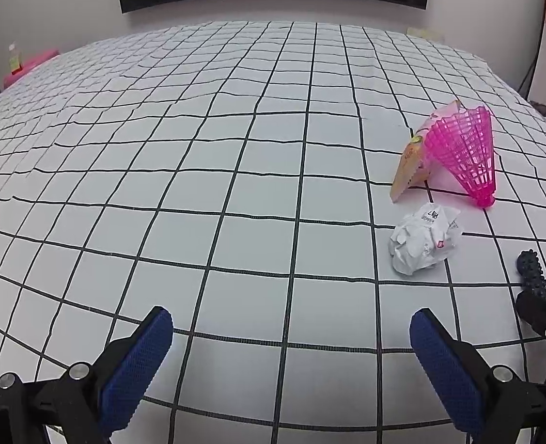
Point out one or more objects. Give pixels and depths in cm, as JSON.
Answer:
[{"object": "paper", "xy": [423, 242], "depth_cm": 14.0}]

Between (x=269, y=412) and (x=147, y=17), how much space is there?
5.428ft

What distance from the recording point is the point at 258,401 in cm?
11.6

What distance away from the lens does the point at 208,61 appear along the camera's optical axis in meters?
0.364

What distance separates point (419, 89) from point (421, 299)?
0.277 m

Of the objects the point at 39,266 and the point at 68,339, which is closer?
the point at 68,339

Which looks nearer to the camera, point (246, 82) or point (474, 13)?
point (246, 82)

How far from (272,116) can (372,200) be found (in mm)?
125

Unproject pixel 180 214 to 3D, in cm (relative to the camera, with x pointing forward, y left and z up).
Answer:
(18.8, 6.0, 0.5)

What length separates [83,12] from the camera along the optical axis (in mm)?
1083

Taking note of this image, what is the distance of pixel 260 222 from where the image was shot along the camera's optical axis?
181 millimetres

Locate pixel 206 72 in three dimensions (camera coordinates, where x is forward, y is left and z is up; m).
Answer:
(0.337, 0.087, 0.189)

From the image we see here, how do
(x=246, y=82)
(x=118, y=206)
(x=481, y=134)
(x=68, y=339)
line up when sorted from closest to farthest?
(x=68, y=339) < (x=481, y=134) < (x=118, y=206) < (x=246, y=82)

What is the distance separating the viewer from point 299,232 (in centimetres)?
17.5

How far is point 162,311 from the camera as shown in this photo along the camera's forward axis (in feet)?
0.344

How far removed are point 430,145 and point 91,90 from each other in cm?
43.1

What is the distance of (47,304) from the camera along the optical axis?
14.6cm

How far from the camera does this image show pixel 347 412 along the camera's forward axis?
4.34 inches
